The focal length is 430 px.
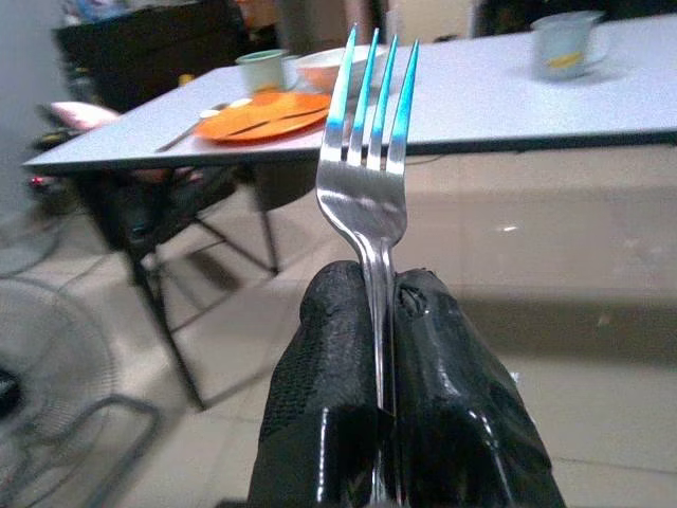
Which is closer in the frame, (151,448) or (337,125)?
(337,125)

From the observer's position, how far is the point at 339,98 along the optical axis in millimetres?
134

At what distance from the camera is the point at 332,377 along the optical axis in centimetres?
6.1

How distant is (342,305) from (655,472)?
1.047 m

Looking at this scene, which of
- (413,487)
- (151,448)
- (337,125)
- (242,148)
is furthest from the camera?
(151,448)

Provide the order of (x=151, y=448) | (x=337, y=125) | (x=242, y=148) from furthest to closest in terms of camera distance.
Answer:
1. (x=151, y=448)
2. (x=242, y=148)
3. (x=337, y=125)

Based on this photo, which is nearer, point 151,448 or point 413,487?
point 413,487

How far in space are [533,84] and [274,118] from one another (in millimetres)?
388

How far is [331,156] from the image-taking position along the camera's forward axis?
12.3 centimetres

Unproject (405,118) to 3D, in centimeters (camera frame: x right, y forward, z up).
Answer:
(1.9, 13.3, 4.3)

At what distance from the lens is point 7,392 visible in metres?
0.758

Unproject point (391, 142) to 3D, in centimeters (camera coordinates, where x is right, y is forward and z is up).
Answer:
(1.4, 12.6, 3.4)

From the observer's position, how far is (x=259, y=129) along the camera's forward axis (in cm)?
58.9

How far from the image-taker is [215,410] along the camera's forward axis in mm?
1024

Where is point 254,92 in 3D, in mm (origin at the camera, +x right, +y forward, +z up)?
(-151, 716, 275)

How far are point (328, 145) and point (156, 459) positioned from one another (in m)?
1.034

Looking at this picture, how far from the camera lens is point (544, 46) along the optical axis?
610mm

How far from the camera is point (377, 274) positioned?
0.095m

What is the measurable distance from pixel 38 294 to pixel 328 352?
0.993m

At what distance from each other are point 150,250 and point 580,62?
2.603 feet

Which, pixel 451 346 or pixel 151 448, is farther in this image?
pixel 151 448

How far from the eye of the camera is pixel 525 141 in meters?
0.464

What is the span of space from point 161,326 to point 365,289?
0.881 meters
